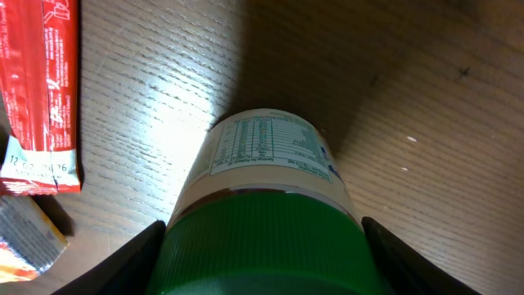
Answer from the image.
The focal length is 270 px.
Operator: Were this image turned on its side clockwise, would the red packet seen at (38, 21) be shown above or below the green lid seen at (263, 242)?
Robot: above
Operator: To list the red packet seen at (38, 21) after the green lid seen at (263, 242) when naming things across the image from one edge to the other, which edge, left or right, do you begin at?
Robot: right
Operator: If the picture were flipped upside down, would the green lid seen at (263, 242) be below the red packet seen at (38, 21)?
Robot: no
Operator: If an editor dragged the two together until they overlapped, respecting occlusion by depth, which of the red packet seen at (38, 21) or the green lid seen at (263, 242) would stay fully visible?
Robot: the green lid
